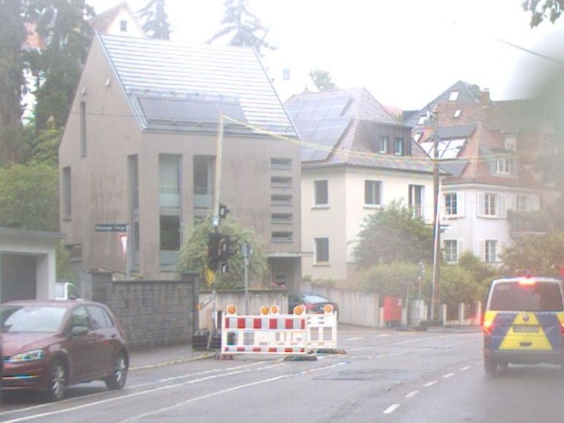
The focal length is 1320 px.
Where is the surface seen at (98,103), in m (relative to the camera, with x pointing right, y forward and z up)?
(-8.59, 64.59, 4.84)

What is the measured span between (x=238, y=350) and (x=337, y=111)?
4367 cm

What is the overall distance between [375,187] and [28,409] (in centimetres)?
5557

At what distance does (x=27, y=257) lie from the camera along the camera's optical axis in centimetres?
3229

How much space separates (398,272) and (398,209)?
57.2 feet

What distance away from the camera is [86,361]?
69.5 feet

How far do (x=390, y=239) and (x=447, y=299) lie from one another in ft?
19.4

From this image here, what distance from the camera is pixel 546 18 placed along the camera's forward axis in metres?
22.9

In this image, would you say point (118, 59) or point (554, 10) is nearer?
point (554, 10)

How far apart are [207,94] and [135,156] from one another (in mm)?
4722

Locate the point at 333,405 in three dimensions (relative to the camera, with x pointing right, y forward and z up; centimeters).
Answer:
(75, 1931, -271)

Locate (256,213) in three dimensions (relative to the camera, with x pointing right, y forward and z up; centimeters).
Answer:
(-116, 6221, -11)

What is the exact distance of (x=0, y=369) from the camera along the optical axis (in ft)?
58.9

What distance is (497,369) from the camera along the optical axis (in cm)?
2609

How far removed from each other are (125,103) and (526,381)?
132 feet

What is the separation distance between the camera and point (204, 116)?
204 feet

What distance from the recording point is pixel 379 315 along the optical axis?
186 ft

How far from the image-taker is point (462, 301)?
6386cm

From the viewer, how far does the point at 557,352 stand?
1010 inches
